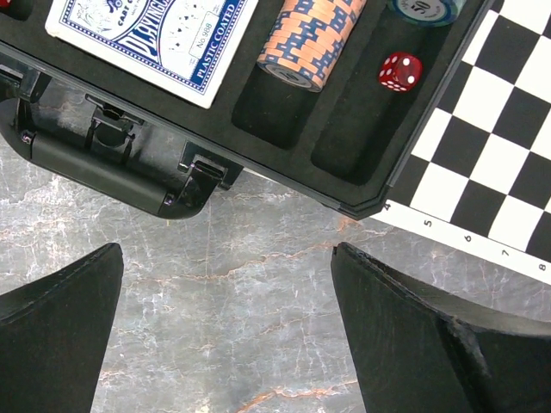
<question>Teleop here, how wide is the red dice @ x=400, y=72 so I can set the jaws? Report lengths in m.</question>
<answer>0.022</answer>
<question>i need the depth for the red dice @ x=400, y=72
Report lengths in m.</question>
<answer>0.219</answer>
